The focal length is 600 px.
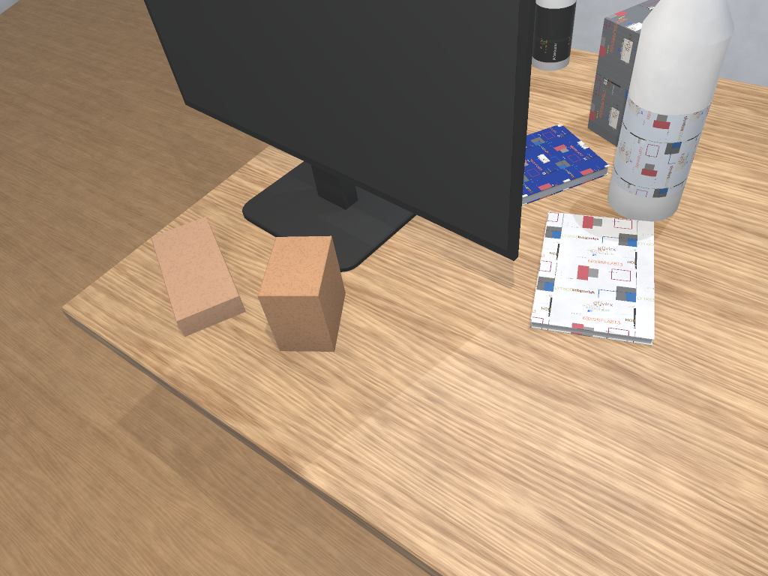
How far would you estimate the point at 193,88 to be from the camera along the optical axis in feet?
2.94

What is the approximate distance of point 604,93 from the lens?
33.60 inches

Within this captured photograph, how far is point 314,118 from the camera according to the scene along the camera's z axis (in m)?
0.73

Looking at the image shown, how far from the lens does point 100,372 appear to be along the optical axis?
5.718 ft

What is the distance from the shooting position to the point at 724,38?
600mm

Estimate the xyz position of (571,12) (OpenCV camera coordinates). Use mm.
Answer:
(302, -445, 975)

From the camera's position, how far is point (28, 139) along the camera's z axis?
2.68m

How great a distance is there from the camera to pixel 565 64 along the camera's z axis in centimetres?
104.3

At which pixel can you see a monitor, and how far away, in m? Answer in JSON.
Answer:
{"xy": [367, 109], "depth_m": 0.652}

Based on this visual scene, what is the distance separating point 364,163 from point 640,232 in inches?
13.70

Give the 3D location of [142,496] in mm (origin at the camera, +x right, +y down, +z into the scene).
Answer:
(-587, 507, 1466)

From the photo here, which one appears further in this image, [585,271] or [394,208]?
[394,208]

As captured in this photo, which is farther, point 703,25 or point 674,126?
point 674,126

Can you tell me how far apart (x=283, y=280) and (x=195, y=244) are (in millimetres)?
219

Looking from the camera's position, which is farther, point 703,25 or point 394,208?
point 394,208

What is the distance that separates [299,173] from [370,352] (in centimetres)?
35.2

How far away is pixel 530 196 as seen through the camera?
0.81 m

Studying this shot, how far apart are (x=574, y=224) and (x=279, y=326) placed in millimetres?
391
